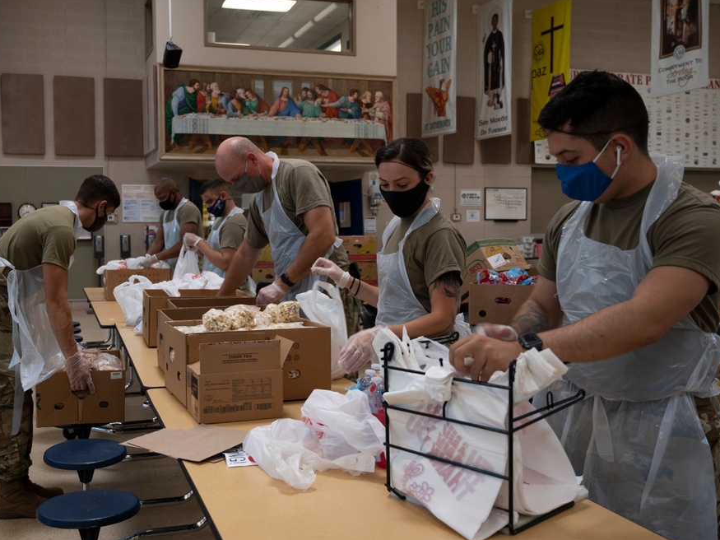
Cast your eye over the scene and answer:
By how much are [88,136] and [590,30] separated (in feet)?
27.8

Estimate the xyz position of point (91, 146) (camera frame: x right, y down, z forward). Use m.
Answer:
(-3.91, -1.81, 9.89)

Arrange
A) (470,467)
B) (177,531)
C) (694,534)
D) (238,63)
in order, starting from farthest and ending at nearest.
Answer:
(238,63), (177,531), (694,534), (470,467)

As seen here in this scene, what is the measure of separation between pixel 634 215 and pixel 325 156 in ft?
26.0

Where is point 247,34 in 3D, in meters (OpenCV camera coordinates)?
(-1.53, -3.19, 9.24)

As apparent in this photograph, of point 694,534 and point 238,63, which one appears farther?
point 238,63

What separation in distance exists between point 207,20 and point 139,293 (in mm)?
5782

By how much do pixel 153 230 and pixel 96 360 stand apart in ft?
23.6

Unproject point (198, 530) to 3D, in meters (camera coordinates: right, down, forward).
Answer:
(-0.73, 1.19, 3.09)

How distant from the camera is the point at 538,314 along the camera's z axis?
75.5 inches

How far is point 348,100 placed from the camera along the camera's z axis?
9236 mm

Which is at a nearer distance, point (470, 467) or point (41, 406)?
point (470, 467)

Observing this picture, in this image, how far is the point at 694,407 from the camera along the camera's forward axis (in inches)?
63.0

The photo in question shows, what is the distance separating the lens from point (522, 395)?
3.96 ft

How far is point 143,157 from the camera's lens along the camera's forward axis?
1015 centimetres

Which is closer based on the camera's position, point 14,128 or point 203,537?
point 203,537

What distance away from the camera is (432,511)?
1.31m

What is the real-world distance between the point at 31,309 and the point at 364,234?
8.06 m

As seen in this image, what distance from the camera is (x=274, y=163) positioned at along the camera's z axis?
3.53m

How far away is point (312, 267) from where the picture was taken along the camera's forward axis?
3.00m

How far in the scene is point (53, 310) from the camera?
2909 millimetres

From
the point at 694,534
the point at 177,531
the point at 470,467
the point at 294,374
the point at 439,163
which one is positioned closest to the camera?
the point at 470,467

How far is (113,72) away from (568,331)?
390 inches
